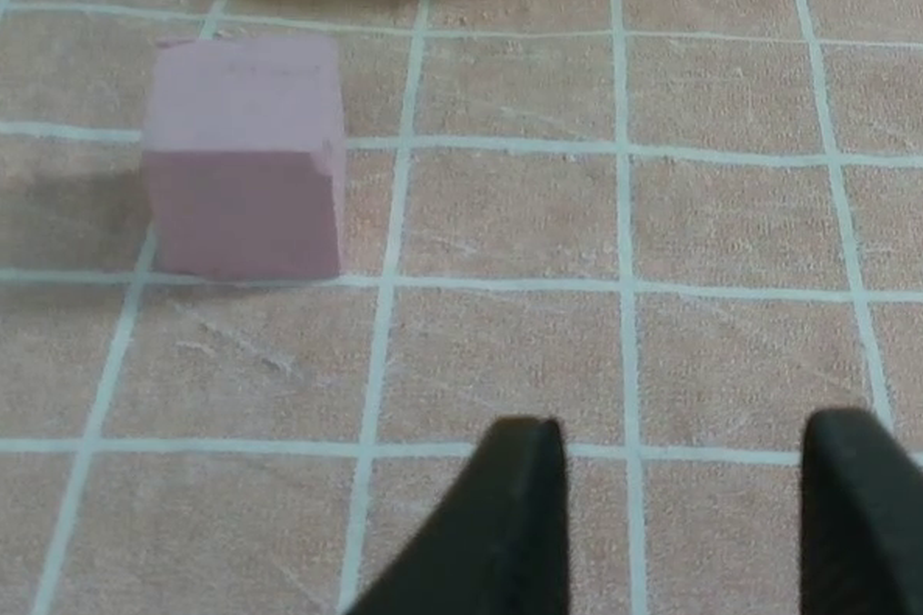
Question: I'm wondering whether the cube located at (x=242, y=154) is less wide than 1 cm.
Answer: nope

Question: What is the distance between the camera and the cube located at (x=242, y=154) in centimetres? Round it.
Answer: 25

